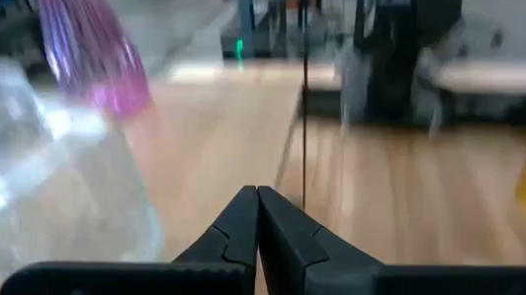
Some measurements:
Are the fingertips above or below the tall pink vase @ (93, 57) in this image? below
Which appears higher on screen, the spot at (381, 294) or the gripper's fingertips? the gripper's fingertips
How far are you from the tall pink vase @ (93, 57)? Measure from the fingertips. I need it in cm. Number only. 18.1
